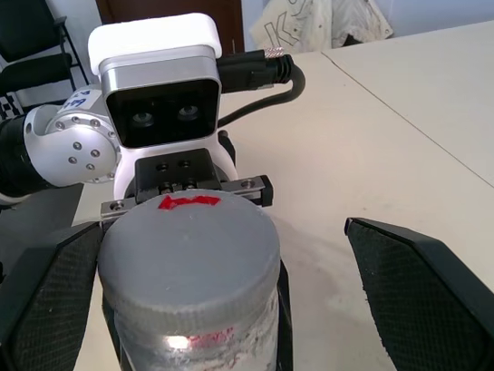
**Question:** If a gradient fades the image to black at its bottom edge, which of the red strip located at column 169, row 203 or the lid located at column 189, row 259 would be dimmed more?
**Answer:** the lid

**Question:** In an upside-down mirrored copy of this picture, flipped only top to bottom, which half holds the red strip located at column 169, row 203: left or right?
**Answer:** left

